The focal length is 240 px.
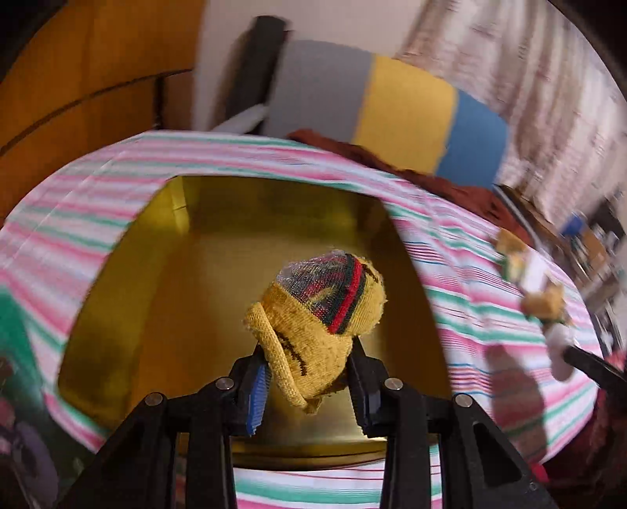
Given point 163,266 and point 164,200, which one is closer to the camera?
point 163,266

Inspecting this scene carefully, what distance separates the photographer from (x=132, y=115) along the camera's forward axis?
576mm

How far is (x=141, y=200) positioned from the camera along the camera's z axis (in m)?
0.28

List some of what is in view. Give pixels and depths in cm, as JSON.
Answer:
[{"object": "box", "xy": [165, 298], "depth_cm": 19.4}, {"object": "sock", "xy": [318, 317], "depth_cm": 9.6}]

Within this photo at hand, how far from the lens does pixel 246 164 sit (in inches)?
14.90

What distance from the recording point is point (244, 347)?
0.18 m

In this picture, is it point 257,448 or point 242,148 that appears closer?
point 257,448

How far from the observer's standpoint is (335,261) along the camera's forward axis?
0.11 meters

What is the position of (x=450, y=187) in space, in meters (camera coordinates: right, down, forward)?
(0.338, -0.204, 0.475)

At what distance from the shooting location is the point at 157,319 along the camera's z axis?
17.9 cm

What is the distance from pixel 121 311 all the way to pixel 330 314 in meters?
0.19

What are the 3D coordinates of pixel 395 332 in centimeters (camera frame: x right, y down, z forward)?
(8.3, 5.6, 21.2)

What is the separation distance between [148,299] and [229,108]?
3.395 ft

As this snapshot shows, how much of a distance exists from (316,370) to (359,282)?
0.04 meters

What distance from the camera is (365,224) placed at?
305 millimetres

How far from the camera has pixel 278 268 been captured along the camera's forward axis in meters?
0.24

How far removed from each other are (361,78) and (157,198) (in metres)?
0.90

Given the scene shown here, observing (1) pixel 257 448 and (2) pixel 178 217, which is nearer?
(1) pixel 257 448
